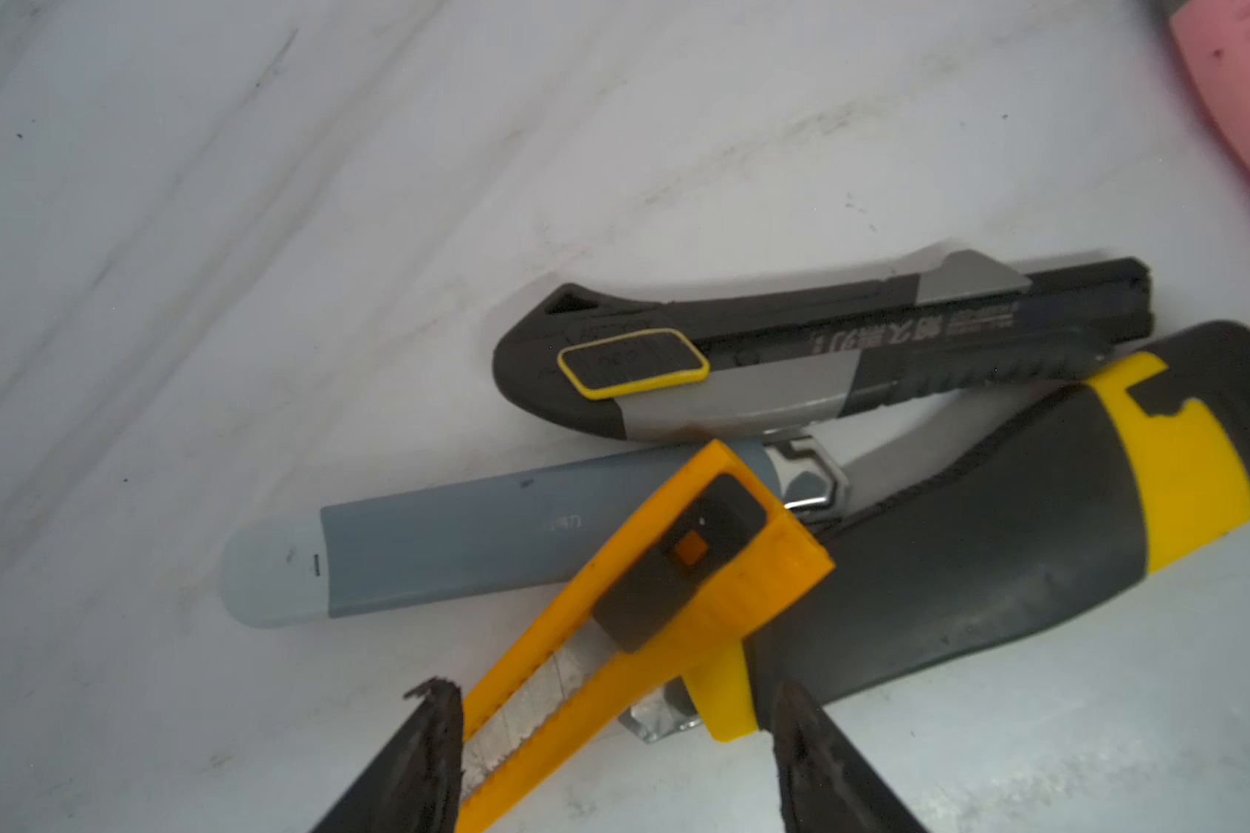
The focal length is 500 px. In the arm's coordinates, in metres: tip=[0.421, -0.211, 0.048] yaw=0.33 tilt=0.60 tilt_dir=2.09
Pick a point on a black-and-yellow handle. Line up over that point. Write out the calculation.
Black-and-yellow handle: pixel (1151, 456)
Where the gripper would land: (629, 683)
Gap right in the image ≈ 0.111 m
Gap up in the image ≈ 0.046 m
Image right, in the arm's axes = (cos(yaw), sin(yaw)) = (cos(0.33), sin(0.33)) = (0.946, 0.324)
Image up, in the arm's axes = (-sin(yaw), cos(yaw)) = (-0.324, 0.946)
Move = gap right × image right + gap up × image up = 0.111 × (0.946, 0.324) + 0.046 × (-0.324, 0.946) = (0.090, 0.079) m
Target = tip + move = (0.421, -0.211) + (0.090, 0.079) = (0.511, -0.132) m
Distance to move = √(0.090² + 0.079²) = 0.120 m
Lined up before the move (within 0.02 m)? 0.120 ≥ 0.02, so no
